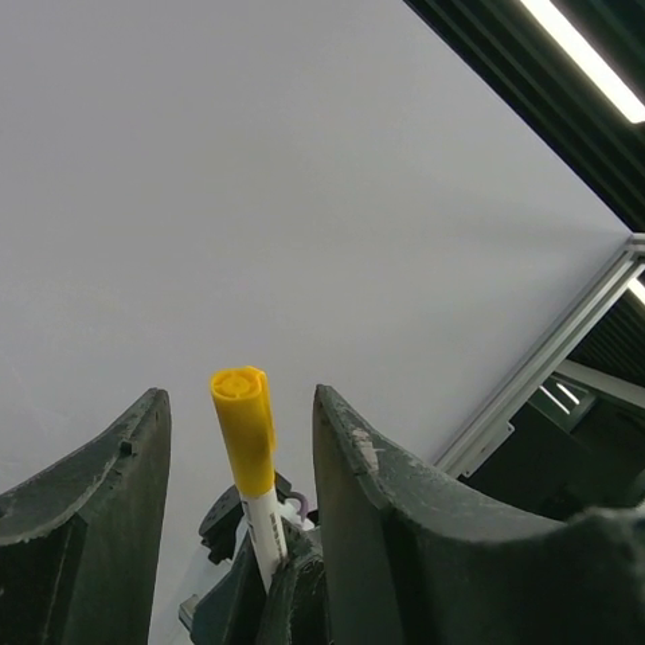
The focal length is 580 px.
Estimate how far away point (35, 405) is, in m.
0.750
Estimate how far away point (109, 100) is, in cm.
70.0
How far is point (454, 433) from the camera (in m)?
0.810
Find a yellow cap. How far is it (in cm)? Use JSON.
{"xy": [239, 386], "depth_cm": 13.1}
